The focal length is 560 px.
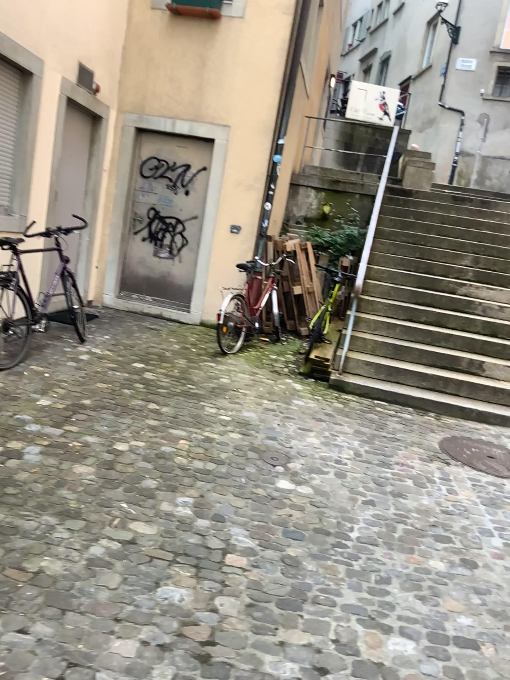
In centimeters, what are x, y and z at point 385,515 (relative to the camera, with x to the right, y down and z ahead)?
(71, 98, 304)

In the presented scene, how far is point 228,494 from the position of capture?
3014mm

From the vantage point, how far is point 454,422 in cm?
476

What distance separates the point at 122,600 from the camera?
2.13 meters

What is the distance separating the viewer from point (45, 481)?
2863 mm

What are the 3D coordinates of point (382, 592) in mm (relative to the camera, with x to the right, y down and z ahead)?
(545, 1102, 2395)

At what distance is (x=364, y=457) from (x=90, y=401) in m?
1.91

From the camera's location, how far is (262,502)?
2988 millimetres

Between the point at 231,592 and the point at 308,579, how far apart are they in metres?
0.36

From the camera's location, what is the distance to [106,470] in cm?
306

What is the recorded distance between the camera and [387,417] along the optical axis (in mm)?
4664

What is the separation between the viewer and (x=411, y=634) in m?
2.17

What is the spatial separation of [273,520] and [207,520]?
13.3 inches

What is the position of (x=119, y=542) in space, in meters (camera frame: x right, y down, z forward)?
(-0.59, 0.92, 2.47)

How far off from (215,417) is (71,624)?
6.96 feet

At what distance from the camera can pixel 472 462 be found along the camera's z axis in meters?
3.95

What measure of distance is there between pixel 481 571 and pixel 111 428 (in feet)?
7.34

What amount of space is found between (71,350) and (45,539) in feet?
8.81
